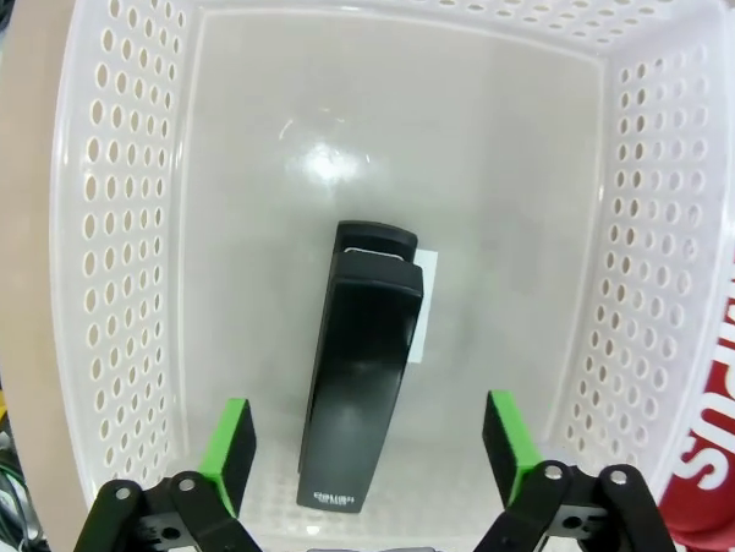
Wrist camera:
Compute the depth of the black stapler near (x=360, y=400) in camera coordinates. Use centimetres. Round it. Digits only. 15
does the surface at (x=231, y=175) exceed 30 centimetres in distance from the camera
(Y/N) N
How much distance separates the camera from the surface at (x=157, y=218) in centimetres? Round it. Digits only. 16
Which object, the surface at (x=634, y=386) or the surface at (x=270, y=432), has more distance to the camera? surface at (x=270, y=432)
Range to the surface at (x=672, y=406) in centimetres? Round it. Digits only. 13
